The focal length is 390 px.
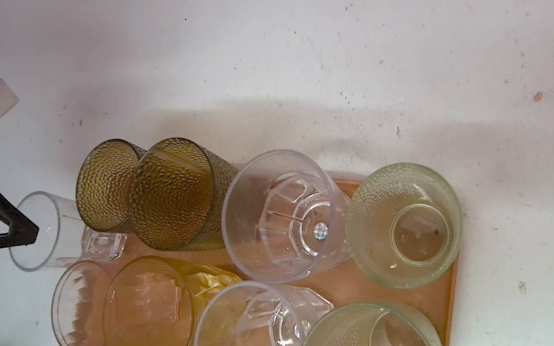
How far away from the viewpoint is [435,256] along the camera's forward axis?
0.282 m

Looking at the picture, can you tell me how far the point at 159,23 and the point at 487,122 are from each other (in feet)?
1.202

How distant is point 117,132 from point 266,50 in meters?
0.195

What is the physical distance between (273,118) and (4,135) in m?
0.388

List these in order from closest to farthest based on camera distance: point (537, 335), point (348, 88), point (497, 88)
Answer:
point (537, 335) < point (497, 88) < point (348, 88)

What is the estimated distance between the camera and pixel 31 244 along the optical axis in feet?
1.342

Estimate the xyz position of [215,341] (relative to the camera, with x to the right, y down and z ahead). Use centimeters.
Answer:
(-4.2, 11.4, 28.2)

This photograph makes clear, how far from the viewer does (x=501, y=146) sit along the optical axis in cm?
28.2

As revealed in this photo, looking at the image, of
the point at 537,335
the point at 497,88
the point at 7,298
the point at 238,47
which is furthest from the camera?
the point at 7,298

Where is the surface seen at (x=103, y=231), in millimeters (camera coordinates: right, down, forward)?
(-138, 48, 352)

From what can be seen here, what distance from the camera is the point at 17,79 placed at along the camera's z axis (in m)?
0.589

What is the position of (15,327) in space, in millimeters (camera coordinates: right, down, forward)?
(-297, 172, 504)

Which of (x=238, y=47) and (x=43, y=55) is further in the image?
(x=43, y=55)

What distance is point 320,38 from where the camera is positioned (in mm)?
381

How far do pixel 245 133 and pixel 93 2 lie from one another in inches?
11.03

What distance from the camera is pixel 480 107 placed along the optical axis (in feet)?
0.972

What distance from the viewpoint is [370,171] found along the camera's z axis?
33.1cm

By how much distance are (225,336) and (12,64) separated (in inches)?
19.39

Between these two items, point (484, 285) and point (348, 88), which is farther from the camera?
point (348, 88)

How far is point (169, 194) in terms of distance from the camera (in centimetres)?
34.1

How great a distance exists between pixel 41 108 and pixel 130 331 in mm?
347

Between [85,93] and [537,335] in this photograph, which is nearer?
[537,335]

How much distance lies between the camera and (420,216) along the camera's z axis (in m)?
0.295
